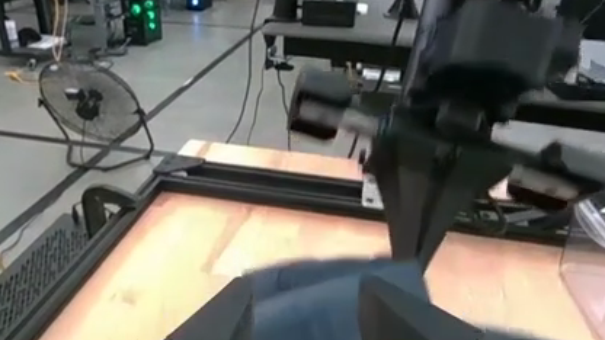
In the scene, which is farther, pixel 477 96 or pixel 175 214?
pixel 175 214

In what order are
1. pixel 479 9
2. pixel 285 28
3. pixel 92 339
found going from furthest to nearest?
pixel 285 28 → pixel 92 339 → pixel 479 9

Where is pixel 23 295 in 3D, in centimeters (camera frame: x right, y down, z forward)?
(-27.8, 12.5, 43.5)

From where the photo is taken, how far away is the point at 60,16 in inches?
168.78

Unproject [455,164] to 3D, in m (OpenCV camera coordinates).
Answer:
(0.083, -0.002, 0.267)

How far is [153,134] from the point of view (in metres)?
2.899

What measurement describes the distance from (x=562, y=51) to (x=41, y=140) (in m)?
3.045

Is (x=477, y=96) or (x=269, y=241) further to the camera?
(x=269, y=241)

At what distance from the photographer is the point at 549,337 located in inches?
18.34

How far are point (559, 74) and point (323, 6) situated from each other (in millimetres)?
837

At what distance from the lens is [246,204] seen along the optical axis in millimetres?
646

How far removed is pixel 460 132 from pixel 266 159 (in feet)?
1.689

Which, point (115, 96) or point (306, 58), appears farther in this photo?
point (115, 96)

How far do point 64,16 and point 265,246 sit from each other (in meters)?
4.558

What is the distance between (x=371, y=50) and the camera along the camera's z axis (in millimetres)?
1000

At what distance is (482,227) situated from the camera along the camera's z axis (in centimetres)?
61.2

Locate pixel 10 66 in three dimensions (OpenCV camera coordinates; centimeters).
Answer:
(-256.4, -92.0, 397.6)

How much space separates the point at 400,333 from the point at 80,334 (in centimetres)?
42.1

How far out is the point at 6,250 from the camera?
182.2 centimetres

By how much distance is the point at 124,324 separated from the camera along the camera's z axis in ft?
1.411

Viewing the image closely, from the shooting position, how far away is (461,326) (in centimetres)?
7.7

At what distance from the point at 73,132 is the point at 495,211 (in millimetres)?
2676

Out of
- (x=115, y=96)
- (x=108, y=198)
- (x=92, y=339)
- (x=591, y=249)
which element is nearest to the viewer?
(x=92, y=339)
